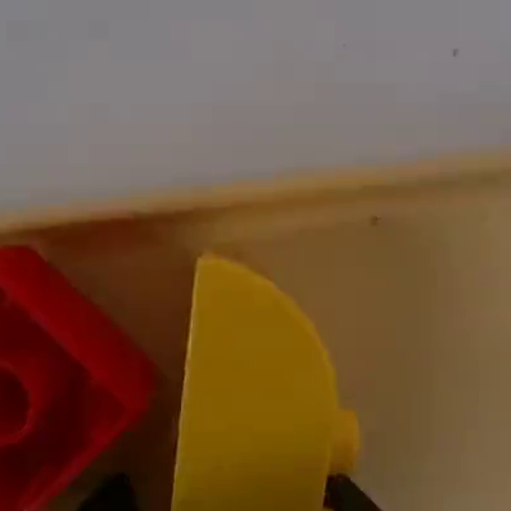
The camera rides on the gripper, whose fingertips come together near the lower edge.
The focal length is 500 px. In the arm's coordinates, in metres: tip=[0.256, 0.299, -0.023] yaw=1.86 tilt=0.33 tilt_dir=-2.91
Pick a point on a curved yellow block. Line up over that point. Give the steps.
Curved yellow block: pixel (249, 451)
Spot straight below the gripper: (225, 495)
Offset right in the image ≈ 0.002 m
Offset up in the image ≈ 0.018 m
Image right, in the arm's axes = (cos(yaw), sin(yaw)) = (cos(1.86), sin(1.86)) = (-0.285, 0.958)
Image up, in the arm's axes = (-sin(yaw), cos(yaw)) = (-0.958, -0.285)
Move = offset right × image right + offset up × image up = 0.002 × (-0.285, 0.958) + 0.018 × (-0.958, -0.285) = (-0.018, -0.003) m
Target = tip + move = (0.256, 0.299) + (-0.018, -0.003) = (0.238, 0.296) m
Distance to move = √((-0.018)² + (-0.003)²) = 0.018 m
Lined up before the move (within 0.02 m)? 0.018 < 0.02, so yes
